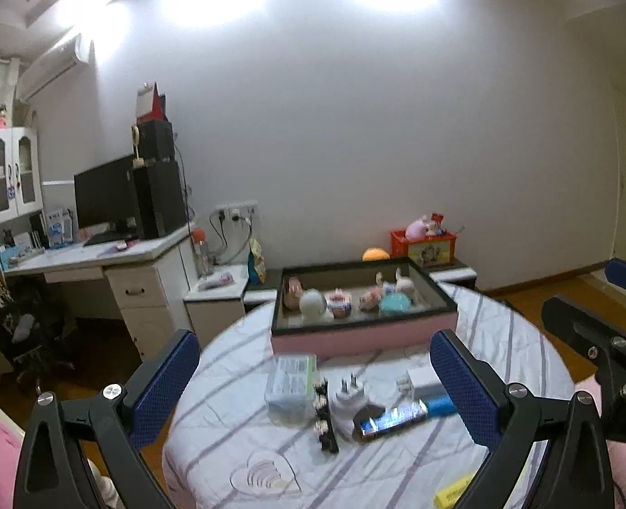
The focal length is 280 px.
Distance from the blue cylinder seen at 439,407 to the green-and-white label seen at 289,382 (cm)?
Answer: Around 17.5 cm.
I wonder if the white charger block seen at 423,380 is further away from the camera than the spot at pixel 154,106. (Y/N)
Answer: N
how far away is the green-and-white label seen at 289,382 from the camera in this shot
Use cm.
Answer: Approximately 30.1 cm.
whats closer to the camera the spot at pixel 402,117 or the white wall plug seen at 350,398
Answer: The white wall plug seen at 350,398 is closer.
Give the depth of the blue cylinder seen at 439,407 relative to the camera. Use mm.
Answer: 253 mm.
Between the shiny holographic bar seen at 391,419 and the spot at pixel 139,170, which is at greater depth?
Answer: The spot at pixel 139,170 is the more distant one.
